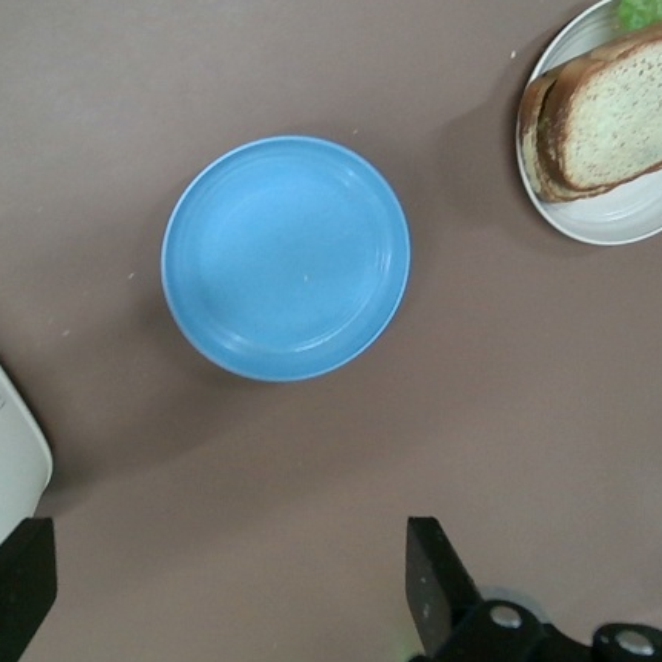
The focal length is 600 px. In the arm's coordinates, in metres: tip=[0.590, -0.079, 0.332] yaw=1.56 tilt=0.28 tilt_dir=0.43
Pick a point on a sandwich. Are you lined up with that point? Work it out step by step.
Sandwich: at (622, 112)
Where the gripper would land: (205, 246)
Offset right in the image ≈ 0.300 m
Offset up in the image ≈ 0.097 m
Image right, in the arm's axes = (cos(yaw), sin(yaw)) = (cos(1.56), sin(1.56)) = (0.011, 1.000)
Image up, in the arm's axes = (-sin(yaw), cos(yaw)) = (-1.000, 0.011)
Move = offset right × image right + offset up × image up = 0.300 × (0.011, 1.000) + 0.097 × (-1.000, 0.011) = (-0.094, 0.301) m
New position = tip + move = (0.590, -0.079) + (-0.094, 0.301) = (0.496, 0.222) m
Distance to move = √((-0.094)² + 0.301²) = 0.315 m
Lined up (within 0.02 m)? 0.315 ≥ 0.02, so no
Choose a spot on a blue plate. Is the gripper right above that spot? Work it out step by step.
Blue plate: at (287, 237)
Where the gripper would land: (205, 246)
Offset right in the image ≈ 0.067 m
Offset up in the image ≈ 0.004 m
Image right, in the arm's axes = (cos(yaw), sin(yaw)) = (cos(1.56), sin(1.56)) = (0.011, 1.000)
Image up, in the arm's axes = (-sin(yaw), cos(yaw)) = (-1.000, 0.011)
Move = offset right × image right + offset up × image up = 0.067 × (0.011, 1.000) + 0.004 × (-1.000, 0.011) = (-0.003, 0.067) m
New position = tip + move = (0.590, -0.079) + (-0.003, 0.067) = (0.587, -0.012) m
Distance to move = √((-0.003)² + 0.067²) = 0.067 m
Lined up (within 0.02 m)? 0.067 ≥ 0.02, so no
